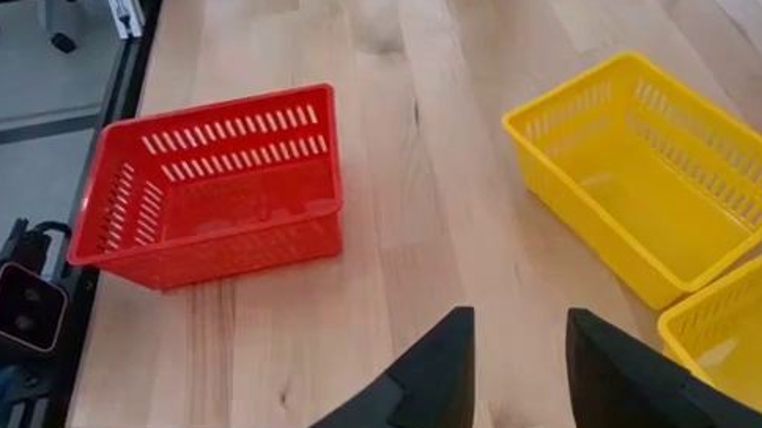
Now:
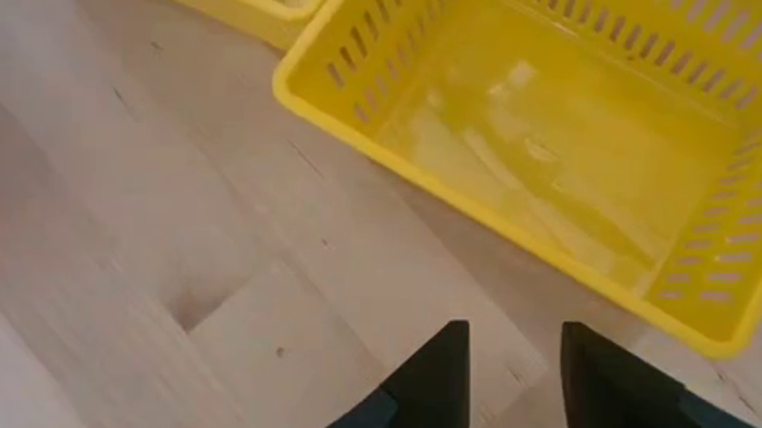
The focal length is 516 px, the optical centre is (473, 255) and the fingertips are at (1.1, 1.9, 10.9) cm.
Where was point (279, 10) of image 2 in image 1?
[677, 283]
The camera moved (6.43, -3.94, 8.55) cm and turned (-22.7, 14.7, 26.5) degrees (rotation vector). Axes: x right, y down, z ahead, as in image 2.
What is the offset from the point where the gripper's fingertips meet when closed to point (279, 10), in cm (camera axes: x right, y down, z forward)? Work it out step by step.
In image 1: (677, 283)
Lens distortion: small
Corrected for the turn = (677, 283) rotated by (22.7, -14.7, -26.5) degrees = (492, 14)
Disparity in x = 492 - 279 = 213 px
Pixels from centre = 492 - 473 = 19 px
Depth = (focal length · move right - pixels from centre · move ahead) / disparity = (516 · 6.43 - 19 · 8.55) / 213 = (3317.88 - 162.45) / 213 = 3155.43 / 213 = 14.8 cm
Right of the camera = (x - centre x) · depth / focal length = (279 - 473) · 14.8 / 516 = -5.6 cm
Down from the camera = (y - centre y) · depth / focal length = (10 - 255) · 14.8 / 516 = -7.0 cm
Offset = (right, down, depth) - fingertips = (-5.6, -7.0, 14.8) - (1.1, 1.9, 10.9) = (-6.7, -8.9, 3.9) cm
Between the fingers? no
